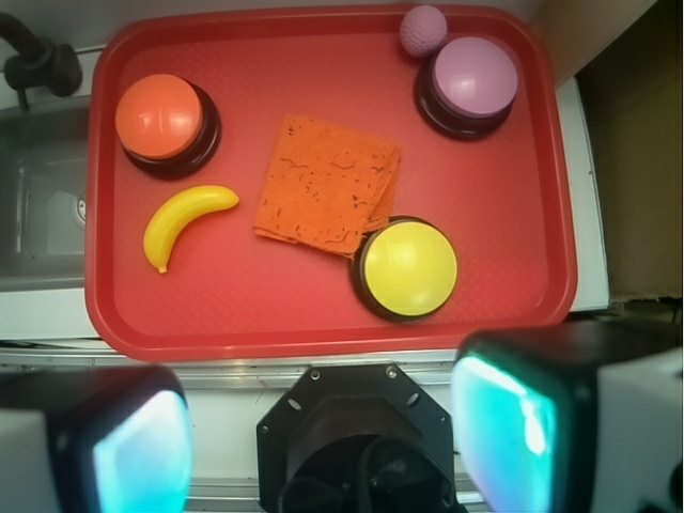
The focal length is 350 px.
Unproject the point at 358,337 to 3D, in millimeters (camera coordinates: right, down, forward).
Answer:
(27, 61, 285)

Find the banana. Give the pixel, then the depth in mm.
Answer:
(184,219), 286 mm

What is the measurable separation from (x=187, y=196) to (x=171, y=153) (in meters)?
0.037

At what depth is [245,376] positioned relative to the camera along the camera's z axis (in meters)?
0.291

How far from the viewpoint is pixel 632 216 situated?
0.928ft

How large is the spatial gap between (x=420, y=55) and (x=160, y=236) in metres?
0.268

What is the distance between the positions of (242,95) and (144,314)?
20.8cm

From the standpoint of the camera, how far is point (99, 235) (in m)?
0.289

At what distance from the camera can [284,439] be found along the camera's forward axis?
0.880ft

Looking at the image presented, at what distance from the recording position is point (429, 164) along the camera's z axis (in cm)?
30.6

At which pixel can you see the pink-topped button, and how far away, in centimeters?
(469,81), 27.3 centimeters

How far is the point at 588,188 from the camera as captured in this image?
12.29 inches

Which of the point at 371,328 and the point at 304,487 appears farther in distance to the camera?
the point at 371,328

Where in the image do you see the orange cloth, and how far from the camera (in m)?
(326, 185), 0.289 m

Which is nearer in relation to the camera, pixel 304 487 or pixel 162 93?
pixel 304 487

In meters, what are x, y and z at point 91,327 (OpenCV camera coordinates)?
(-0.199, 0.056, 0.291)

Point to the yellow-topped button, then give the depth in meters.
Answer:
(406,268), 0.269 meters

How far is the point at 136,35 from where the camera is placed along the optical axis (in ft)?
1.002

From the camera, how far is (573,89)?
320 millimetres

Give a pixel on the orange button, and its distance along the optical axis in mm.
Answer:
[164, 120], 275 mm

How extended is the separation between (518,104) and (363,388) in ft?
0.939
